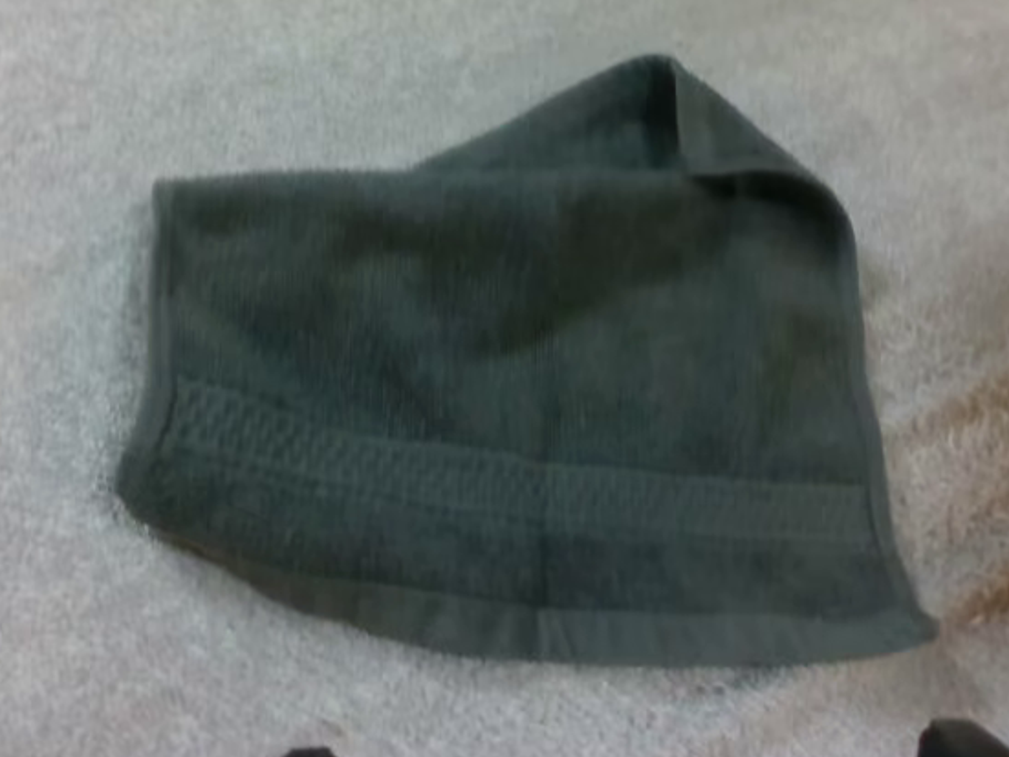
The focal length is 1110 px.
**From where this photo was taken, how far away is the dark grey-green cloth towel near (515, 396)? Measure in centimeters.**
39.0 centimeters.

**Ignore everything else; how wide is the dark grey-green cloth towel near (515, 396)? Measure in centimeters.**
18.9 centimeters.

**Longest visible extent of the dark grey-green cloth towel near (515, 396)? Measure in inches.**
10.7 inches.

